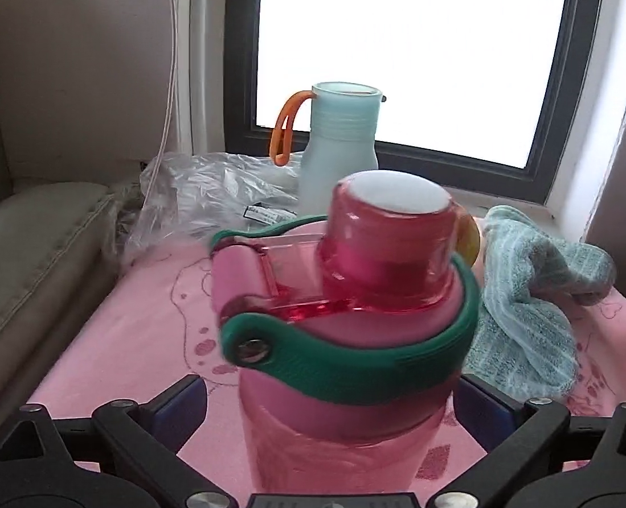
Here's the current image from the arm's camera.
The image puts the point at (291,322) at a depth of 9 centimeters.
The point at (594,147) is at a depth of 44 centimeters.
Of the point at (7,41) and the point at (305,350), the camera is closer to the point at (305,350).
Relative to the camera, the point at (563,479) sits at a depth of 6 centimeters.
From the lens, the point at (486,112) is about 54 centimeters away.
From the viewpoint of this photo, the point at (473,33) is 48 centimeters away.
